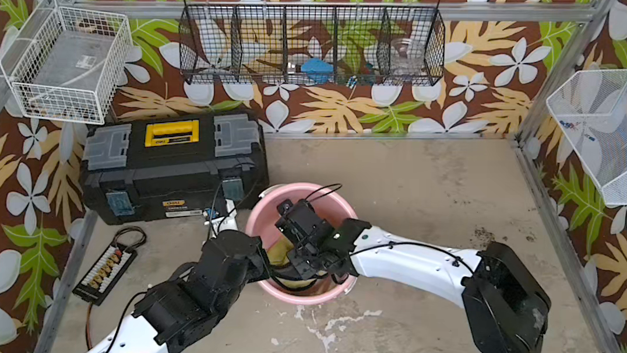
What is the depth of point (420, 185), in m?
1.126
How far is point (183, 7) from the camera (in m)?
0.920
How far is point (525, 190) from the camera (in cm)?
113.4
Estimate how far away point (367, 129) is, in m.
1.271
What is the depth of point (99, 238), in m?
1.021
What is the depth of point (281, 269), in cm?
87.2
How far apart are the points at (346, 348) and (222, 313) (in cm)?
37.1
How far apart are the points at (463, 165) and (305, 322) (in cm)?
62.0
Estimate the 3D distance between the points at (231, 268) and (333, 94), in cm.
71.9
